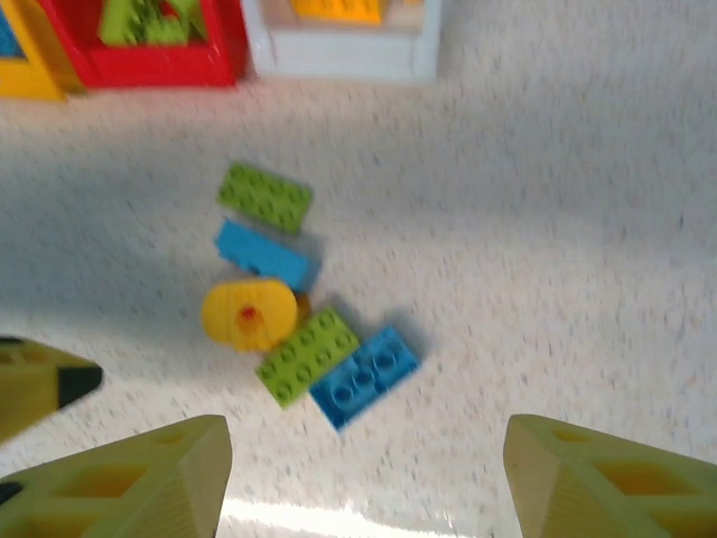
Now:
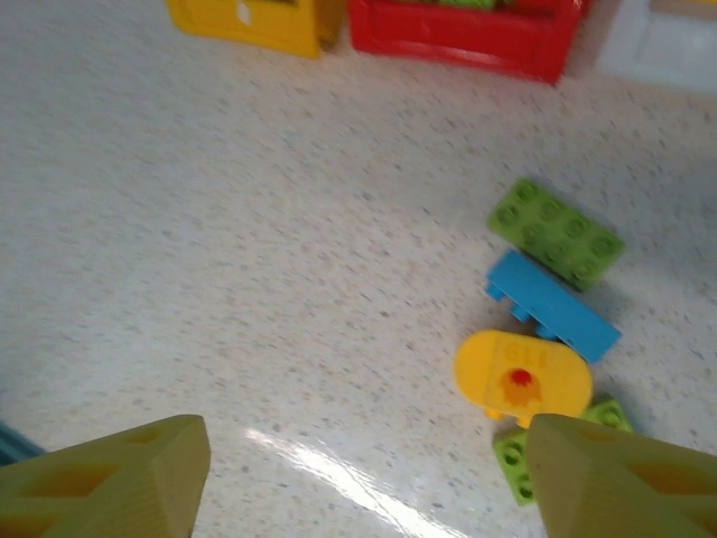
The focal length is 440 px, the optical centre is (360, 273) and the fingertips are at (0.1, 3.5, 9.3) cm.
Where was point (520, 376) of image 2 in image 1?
[247, 311]
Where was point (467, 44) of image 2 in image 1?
[166, 72]
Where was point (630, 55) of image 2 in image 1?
[271, 61]
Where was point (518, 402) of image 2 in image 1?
[250, 332]
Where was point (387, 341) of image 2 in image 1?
[164, 314]
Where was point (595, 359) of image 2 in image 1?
[307, 283]
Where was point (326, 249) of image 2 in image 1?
[105, 254]
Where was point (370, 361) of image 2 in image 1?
[154, 334]
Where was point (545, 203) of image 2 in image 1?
[250, 177]
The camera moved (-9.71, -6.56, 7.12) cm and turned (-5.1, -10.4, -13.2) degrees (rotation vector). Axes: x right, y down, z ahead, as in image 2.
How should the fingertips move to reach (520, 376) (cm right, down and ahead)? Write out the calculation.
Same point in image 1: (247, 311)
Lens distortion: small
Corrected for the turn = (247, 311) rotated by (5.1, 10.4, 13.2) degrees = (328, 254)
Shift in x = 328 − 520 = -192 px
Pixels from centre = 328 − 360 = -32 px
Depth = (focal length × move right − pixels from centre × move ahead) ÷ shift = (440 × (-9.71) − (-32) × 7.12) ÷ (-192) = (-4272.4 − (-227.84)) ÷ (-192) = -4044.56 ÷ (-192) = 21.1 cm
Right of the camera = (x − centre x) × depth ÷ focal length = (520 − 360) × 21.1 ÷ 440 = 7.7 cm
Down from the camera = (y − centre y) × depth ÷ focal length = (376 − 273) × 21.1 ÷ 440 = 4.9 cm
From the fingertips = (right, down, depth) − fingertips = (7.7, 4.9, 21.1) − (0.1, 3.5, 9.3) = (7.6, 1.4, 11.8) cm
If I closed now, would that point be between the fingertips? no
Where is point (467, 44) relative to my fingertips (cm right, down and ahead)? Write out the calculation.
Same point in image 1: (166, 72)
Lens distortion: small
Corrected for the turn = (166, 72) rotated by (5.1, 10.4, 13.2) degrees = (302, 4)
Shift in x = 302 − 467 = -165 px
Pixels from centre = 302 − 360 = -58 px
Depth = (focal length × move right − pixels from centre × move ahead) ÷ shift = (440 × (-9.71) − (-58) × 7.12) ÷ (-165) = (-4272.4 − (-412.96)) ÷ (-165) = -3859.44 ÷ (-165) = 23.4 cm
Right of the camera ≈ 5.8 cm
Down from the camera ≈ -12.3 cm
From the fingertips = (right, down, depth) − fingertips = (5.8, -12.3, 23.4) − (0.1, 3.5, 9.3) = (5.7, -15.8, 14.1) cm
If I closed now, would that point be between the fingertips? no
